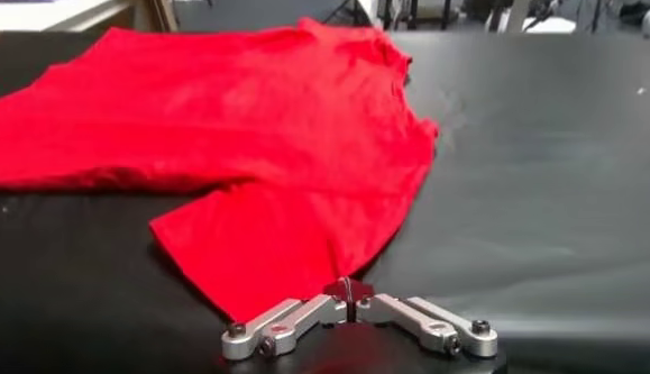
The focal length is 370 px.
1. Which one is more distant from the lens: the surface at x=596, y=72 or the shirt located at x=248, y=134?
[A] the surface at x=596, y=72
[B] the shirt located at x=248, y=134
A
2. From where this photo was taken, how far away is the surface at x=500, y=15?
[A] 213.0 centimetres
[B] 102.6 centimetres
A
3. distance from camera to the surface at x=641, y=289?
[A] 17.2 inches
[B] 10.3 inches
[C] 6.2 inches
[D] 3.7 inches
B
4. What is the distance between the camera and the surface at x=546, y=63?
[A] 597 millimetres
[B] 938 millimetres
A
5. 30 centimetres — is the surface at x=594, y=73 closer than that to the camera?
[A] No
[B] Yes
A
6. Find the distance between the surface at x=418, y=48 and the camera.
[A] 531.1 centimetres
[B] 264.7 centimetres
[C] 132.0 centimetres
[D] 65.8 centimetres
D
